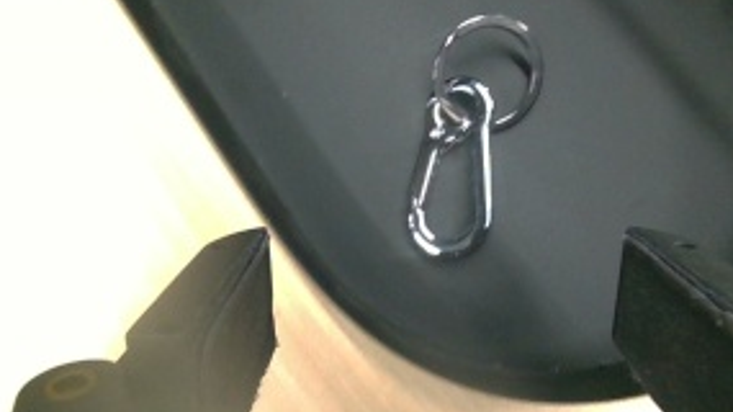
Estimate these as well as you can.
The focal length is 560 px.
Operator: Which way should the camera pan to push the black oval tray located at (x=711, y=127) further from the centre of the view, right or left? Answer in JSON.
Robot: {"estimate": "left"}
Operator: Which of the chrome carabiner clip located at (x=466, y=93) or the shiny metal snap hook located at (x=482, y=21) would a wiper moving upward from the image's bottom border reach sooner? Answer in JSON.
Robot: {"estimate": "the chrome carabiner clip"}
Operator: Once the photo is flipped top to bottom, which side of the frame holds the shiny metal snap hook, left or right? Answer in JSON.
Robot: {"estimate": "right"}
